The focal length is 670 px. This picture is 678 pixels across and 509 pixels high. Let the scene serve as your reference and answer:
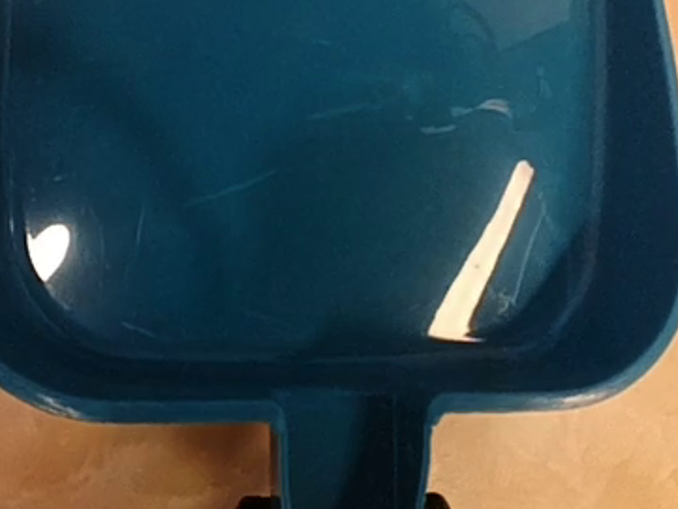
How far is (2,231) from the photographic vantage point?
0.09m

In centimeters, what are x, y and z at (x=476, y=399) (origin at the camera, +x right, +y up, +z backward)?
(1.8, -2.0, -8.7)

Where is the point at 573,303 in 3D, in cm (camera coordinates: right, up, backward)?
(4.3, -0.9, -11.7)

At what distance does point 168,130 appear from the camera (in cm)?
10.4

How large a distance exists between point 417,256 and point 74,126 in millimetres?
61

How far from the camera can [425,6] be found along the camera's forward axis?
0.11 metres

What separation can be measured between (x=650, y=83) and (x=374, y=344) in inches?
2.67

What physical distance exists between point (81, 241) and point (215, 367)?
1.15 inches

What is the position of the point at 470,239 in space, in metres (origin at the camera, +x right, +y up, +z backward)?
(0.023, 0.002, -0.115)

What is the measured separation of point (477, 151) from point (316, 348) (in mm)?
44

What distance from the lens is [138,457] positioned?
110 mm

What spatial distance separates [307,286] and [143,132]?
3.7cm

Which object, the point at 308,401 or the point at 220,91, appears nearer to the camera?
the point at 308,401

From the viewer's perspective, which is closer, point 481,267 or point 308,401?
point 308,401

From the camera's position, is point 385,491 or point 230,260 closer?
point 385,491

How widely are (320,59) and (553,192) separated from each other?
0.05 m

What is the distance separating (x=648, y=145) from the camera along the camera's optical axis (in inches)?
4.25

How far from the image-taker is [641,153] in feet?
0.36

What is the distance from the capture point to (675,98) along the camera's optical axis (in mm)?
104

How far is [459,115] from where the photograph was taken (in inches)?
4.49

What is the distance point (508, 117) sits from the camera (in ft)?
0.38
